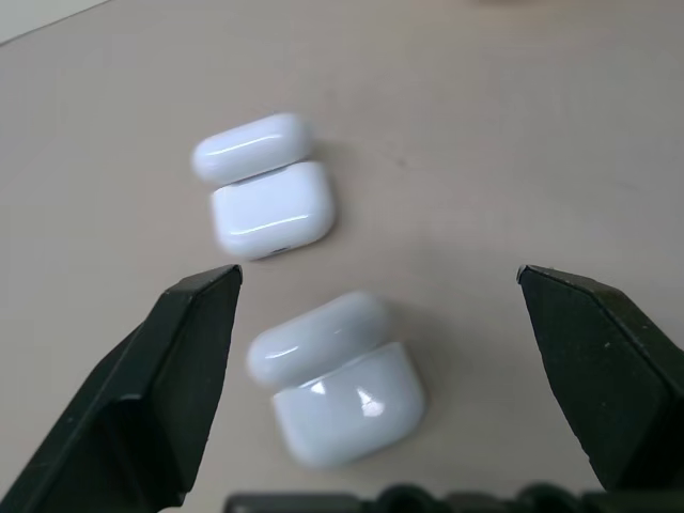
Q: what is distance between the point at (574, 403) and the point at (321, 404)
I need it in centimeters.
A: 8.1 centimetres or so.
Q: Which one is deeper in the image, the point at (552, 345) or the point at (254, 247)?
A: The point at (254, 247), I'd say.
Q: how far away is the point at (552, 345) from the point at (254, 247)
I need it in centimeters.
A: My estimate is 11.1 centimetres.
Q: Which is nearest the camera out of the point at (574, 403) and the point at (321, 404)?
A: The point at (574, 403) is nearer the lens.
